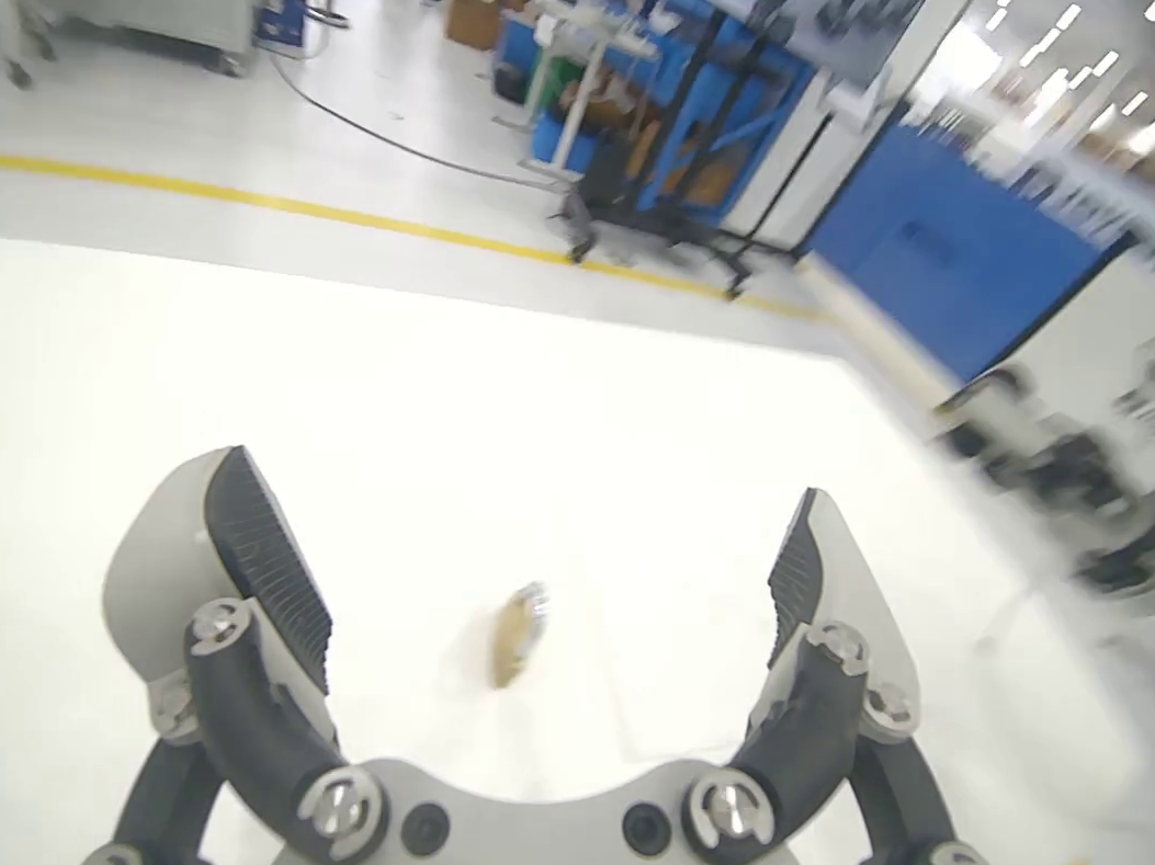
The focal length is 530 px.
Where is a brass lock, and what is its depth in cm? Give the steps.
Pixel: (516, 634)
Edges: (487, 681), (540, 582)
Span in the image = √((540 − 487)² + (681 − 582)²) = 112 px
Actual span ≈ 6.3 cm
Distance = focal length × actual span / span in the image = 530 × 6.3 / 112 = 29.8 cm
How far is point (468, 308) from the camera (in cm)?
49.9
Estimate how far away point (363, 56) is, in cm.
317.6
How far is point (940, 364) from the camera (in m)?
2.817
